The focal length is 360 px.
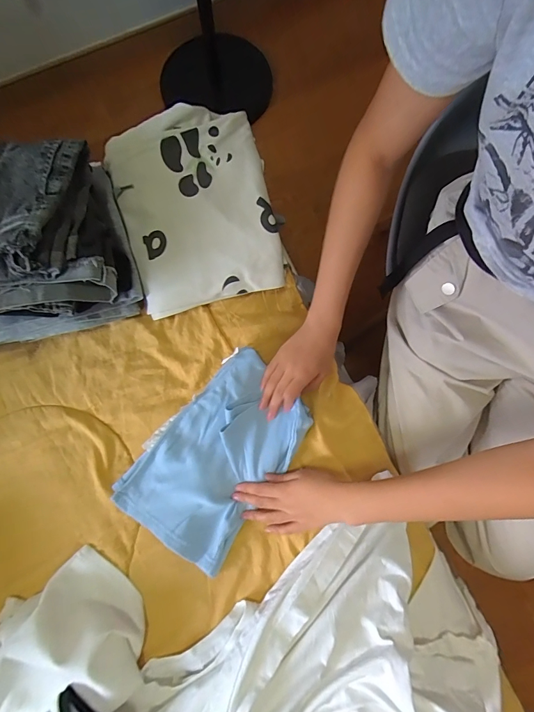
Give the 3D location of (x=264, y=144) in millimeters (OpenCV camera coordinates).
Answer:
(-8, -626, 1043)

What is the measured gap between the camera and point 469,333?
17.74 inches

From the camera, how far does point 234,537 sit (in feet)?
1.646

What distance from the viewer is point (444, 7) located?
0.739 ft

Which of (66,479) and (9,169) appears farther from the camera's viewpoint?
(66,479)

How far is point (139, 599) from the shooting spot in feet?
1.561

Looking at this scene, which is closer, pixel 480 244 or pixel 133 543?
pixel 480 244

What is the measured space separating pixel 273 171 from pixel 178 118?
25.07 inches

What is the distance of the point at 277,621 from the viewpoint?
1.452 feet

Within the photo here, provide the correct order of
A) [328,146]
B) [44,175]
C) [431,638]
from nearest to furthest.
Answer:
[44,175]
[431,638]
[328,146]

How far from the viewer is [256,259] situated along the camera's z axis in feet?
1.675

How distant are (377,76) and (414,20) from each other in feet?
3.376

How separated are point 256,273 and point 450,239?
255 millimetres

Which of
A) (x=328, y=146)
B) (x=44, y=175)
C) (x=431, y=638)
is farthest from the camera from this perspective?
(x=328, y=146)

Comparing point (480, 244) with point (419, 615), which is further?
point (419, 615)

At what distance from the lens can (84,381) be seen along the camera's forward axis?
0.527m

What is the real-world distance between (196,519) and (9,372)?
35.0 cm

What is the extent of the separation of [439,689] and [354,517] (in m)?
0.250

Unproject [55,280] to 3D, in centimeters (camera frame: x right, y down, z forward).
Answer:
(-24.6, -8.8, 41.2)

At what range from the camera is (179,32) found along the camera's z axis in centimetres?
102.4

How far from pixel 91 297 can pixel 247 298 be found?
22.0 cm

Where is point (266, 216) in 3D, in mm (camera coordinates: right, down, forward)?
(-1, -196, 497)

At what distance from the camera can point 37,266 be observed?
15.25 inches
